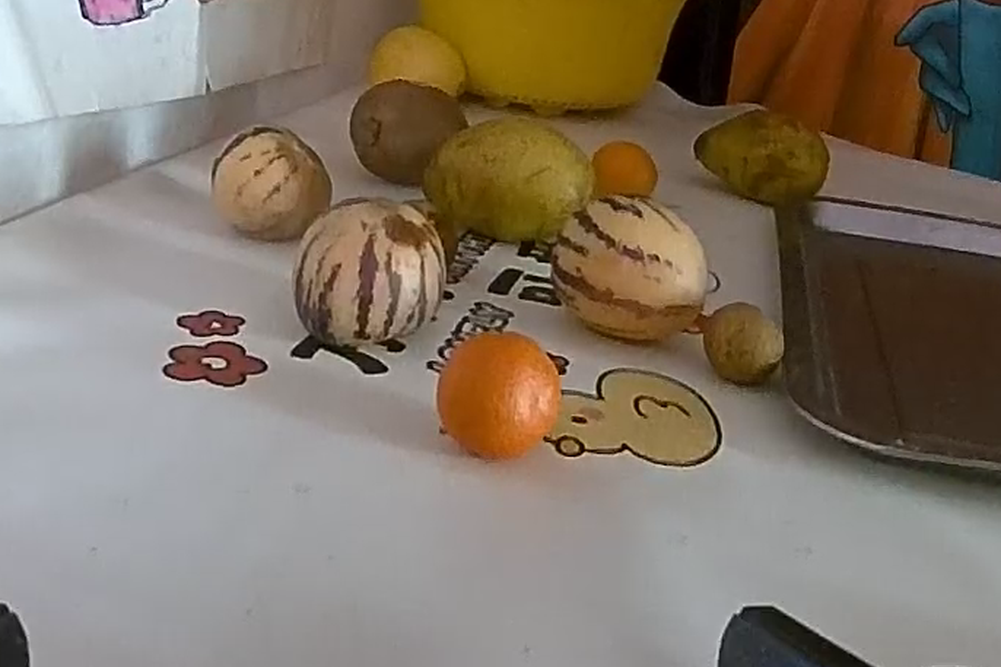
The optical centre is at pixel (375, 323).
Prompt: Write the position of the brown kiwi relative to the camera as x, y, z, in mm, using the axes x right, y down, z forward.
Response: (15, -106, 509)

